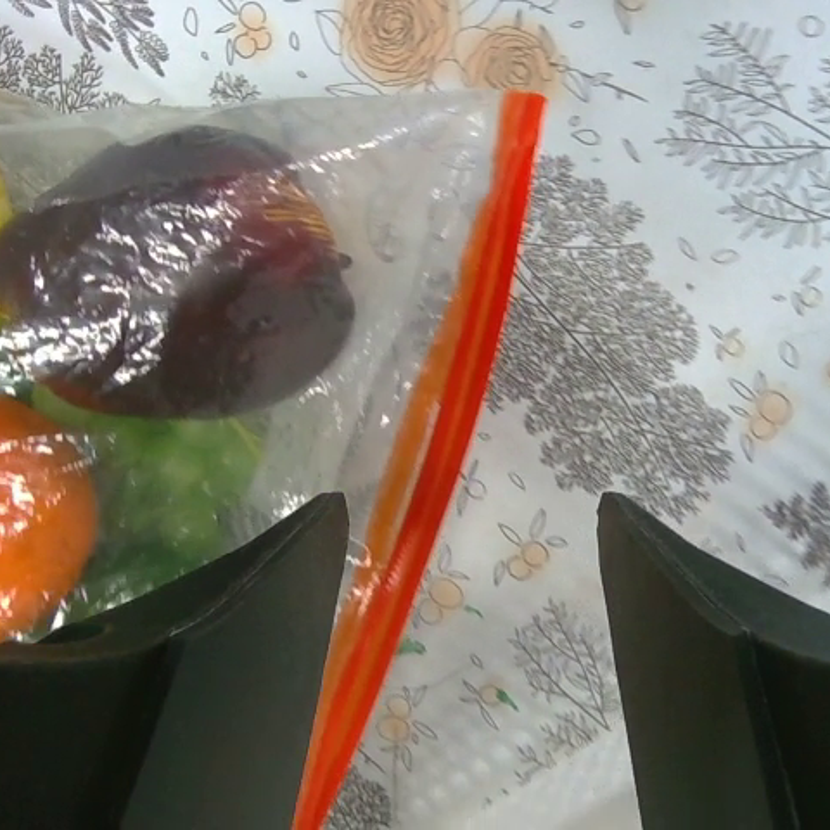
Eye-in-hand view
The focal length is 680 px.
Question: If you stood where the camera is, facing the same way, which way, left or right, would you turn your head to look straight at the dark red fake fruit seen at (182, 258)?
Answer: left

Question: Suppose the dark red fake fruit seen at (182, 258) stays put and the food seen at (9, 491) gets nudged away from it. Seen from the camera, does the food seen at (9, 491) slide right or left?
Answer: left

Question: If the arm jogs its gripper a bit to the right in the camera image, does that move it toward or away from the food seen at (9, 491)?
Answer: away from

